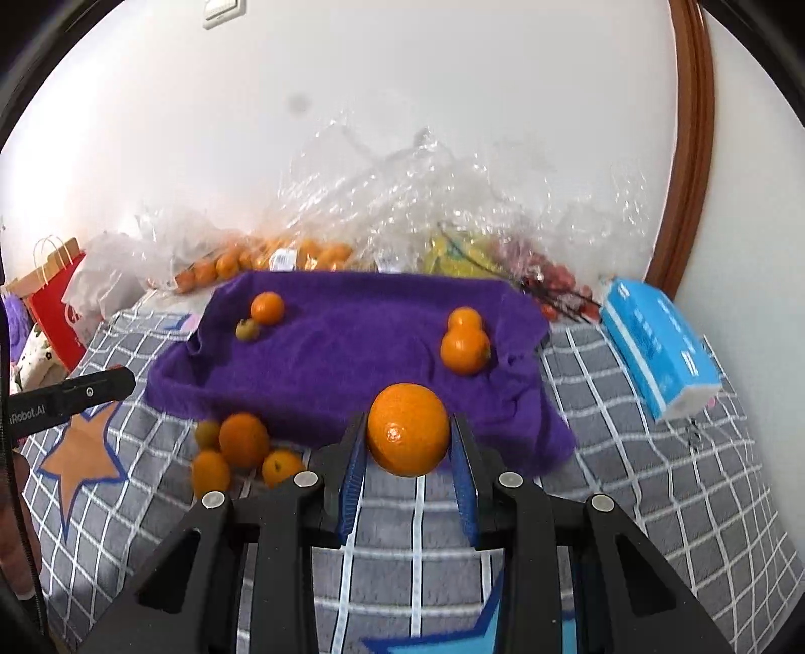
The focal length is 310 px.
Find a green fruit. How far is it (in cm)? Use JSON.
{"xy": [208, 430], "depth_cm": 20.1}
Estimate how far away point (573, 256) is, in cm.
37.6
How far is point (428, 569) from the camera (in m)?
0.151
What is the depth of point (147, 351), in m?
0.295
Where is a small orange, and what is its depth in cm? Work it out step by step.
Position in the image: (409, 425)
Opposite edges: (408, 383), (408, 476)
Span in pixels = 476 - 383 = 93 px
True span: about 3.4 cm
Depth = focal length * true span / span in pixels = 310 * 3.4 / 93 = 11.3 cm
